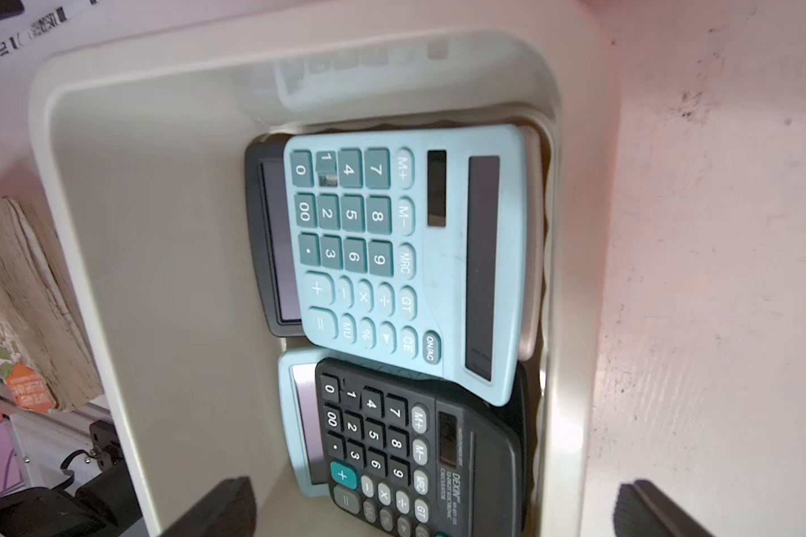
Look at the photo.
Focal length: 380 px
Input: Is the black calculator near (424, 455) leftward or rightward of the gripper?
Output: left
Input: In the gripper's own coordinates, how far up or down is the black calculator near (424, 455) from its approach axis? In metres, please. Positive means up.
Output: -0.101
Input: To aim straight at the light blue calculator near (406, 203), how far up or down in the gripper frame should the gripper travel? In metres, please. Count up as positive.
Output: +0.039
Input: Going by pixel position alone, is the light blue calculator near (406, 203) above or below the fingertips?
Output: above
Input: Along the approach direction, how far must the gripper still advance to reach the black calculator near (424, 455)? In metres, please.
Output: 0.102
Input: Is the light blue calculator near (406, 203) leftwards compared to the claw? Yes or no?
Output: yes
